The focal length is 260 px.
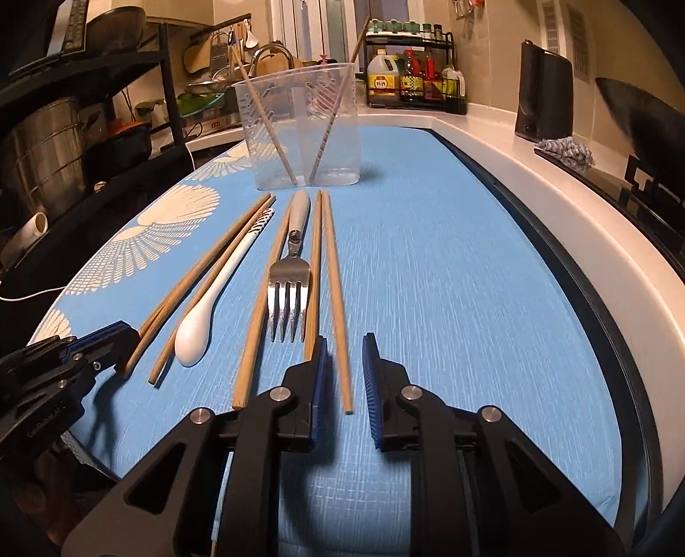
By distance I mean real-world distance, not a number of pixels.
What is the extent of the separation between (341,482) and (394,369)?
0.05m

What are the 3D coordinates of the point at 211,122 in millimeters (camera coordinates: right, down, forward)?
(-641, -774, 996)

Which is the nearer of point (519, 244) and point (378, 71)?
point (519, 244)

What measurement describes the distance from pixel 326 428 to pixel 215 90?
1.35 metres

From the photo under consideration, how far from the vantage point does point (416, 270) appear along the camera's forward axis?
17.5cm

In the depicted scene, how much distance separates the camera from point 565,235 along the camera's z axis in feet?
0.50

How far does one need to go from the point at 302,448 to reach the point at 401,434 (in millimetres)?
29

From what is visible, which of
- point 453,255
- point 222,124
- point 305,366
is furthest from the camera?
point 222,124

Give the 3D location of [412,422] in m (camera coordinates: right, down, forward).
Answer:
(0.021, 0.043, 0.069)

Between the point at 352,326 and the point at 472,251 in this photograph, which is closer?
the point at 352,326

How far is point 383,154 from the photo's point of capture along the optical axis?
1.352ft

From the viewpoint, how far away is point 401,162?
37.5 centimetres

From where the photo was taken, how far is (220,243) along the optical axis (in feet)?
0.70

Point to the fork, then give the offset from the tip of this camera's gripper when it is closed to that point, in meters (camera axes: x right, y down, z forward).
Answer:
[294, 291], offset (-0.029, -0.031, 0.021)

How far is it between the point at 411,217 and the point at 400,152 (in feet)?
0.84

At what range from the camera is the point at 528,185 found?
206 mm

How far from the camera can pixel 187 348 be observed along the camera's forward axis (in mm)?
125

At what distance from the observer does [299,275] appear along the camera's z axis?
0.517 feet

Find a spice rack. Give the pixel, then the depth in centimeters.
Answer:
[411,73], 81.6 centimeters
